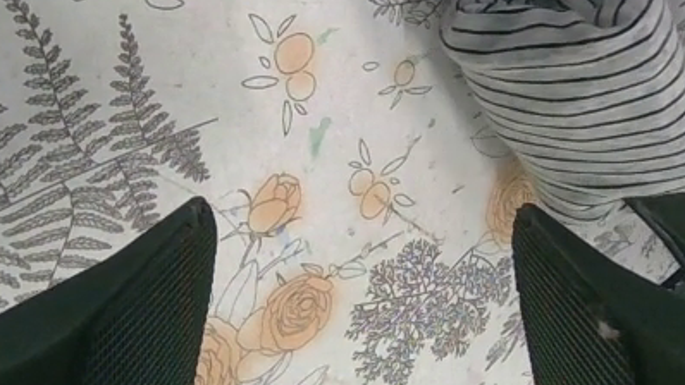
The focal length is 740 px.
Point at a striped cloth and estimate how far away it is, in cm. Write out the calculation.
Pixel: (558, 35)
Edges: (465, 77), (665, 2)
Span in the image = √((665 − 465)² + (77 − 2)²) = 214 px
Actual span ≈ 6.2 cm
Distance from the camera = focal length × actual span / span in the image = 740 × 6.2 / 214 = 21.4 cm
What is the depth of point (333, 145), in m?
0.220
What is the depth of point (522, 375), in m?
0.328
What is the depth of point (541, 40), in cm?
21.3
